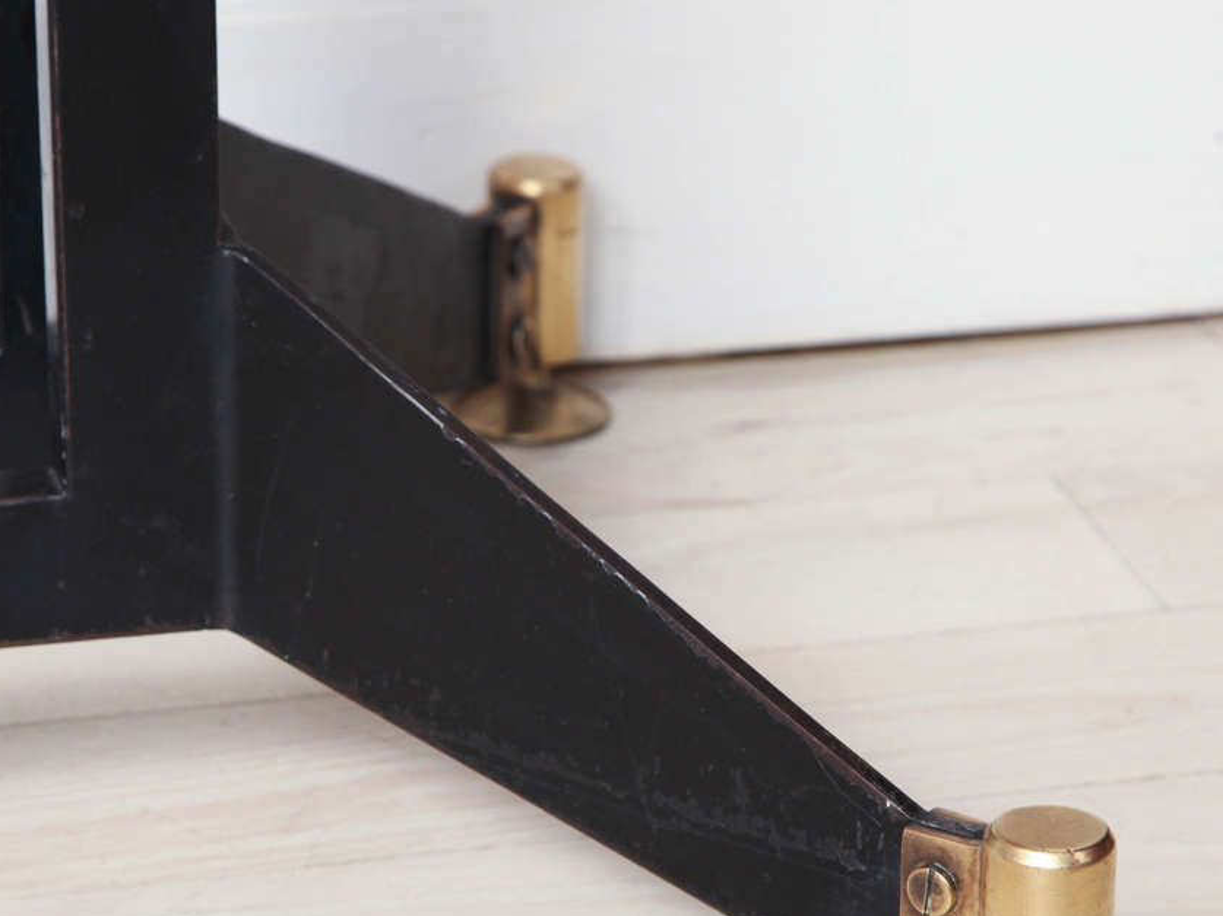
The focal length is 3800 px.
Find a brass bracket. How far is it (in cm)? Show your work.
Pixel: (532, 306)
Edge pixels: (532, 440), (536, 155)
Size in the image = √((536 − 532)² + (440 − 155)²) = 285 px
Physical size ≈ 8.0 cm
Depth = focal length × physical size ÷ size in the image = 3800 × 8.0 ÷ 285 = 106.7 cm
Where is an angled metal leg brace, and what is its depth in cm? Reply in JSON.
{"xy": [652, 731], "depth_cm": 76.2}
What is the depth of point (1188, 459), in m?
1.053
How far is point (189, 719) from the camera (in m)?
0.911
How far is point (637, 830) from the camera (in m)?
0.772
